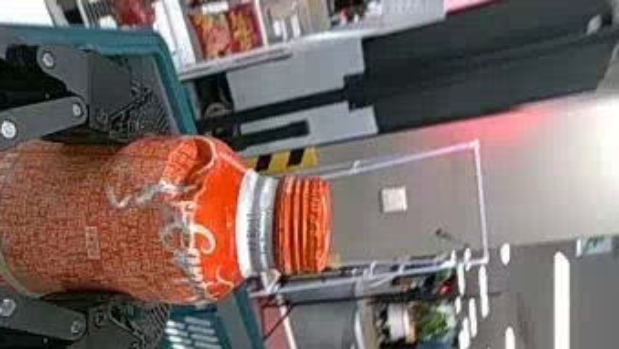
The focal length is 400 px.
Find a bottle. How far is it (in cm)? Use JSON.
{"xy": [146, 220], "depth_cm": 12.4}
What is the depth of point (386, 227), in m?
2.21
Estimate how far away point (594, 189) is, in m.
1.93
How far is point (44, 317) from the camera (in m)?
0.11
